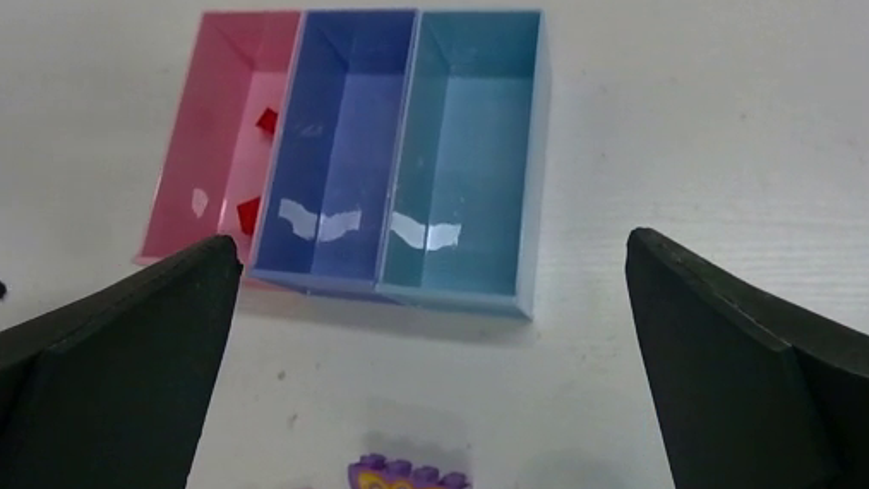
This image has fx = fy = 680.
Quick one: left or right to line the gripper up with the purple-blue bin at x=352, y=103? left
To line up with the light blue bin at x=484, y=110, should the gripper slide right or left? right
